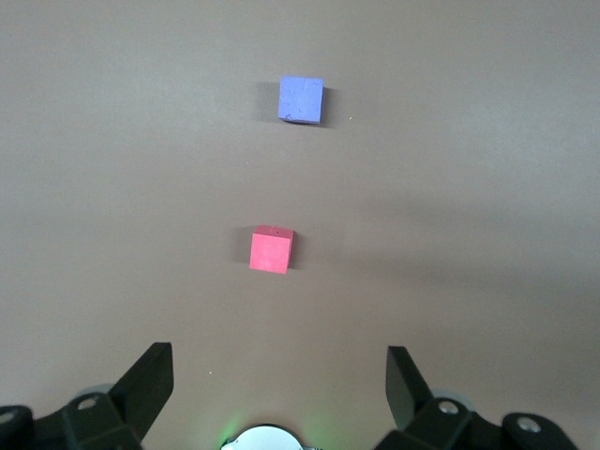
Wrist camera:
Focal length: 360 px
Aligning the TCP with the red-pink cube requires a shift to the left.
In the pointing direction, the distance still to close between the jaws and the block at (301, 94) is thirty-eight centimetres.
The along-axis distance from the fingertips to the red-pink cube works out to forty-one centimetres.
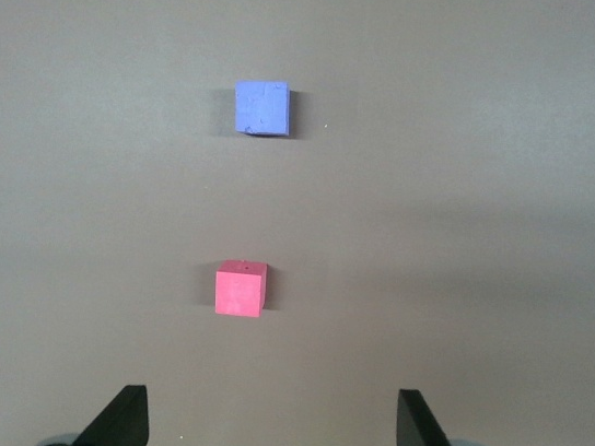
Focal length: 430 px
Aligning the TCP with the red-pink cube requires a shift to the left.
In the pointing direction, the distance still to close between the jaws and the block at (260, 100) is thirty-six centimetres.
The along-axis distance from the fingertips to the red-pink cube works out to forty centimetres.
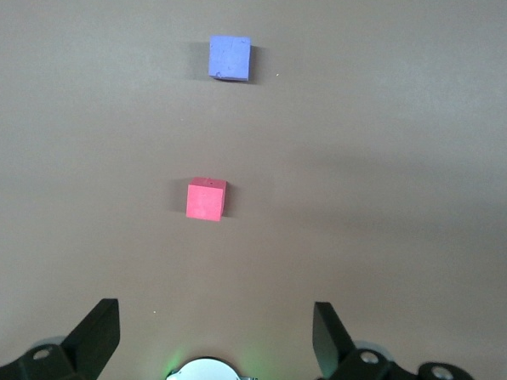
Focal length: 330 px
In the pointing direction, the distance still to close between the jaws and the block at (230, 51) is thirty-six centimetres.
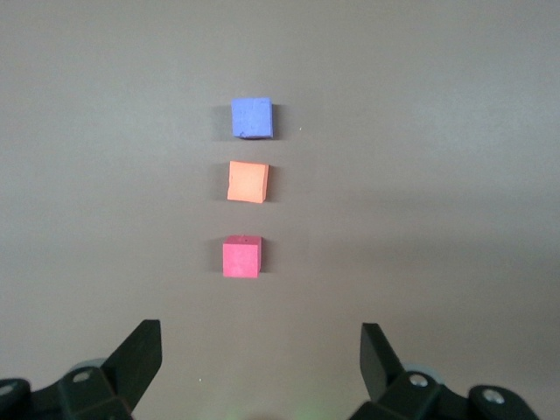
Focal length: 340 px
In the pointing direction, the distance still to close between the jaws and the orange block is forty centimetres.
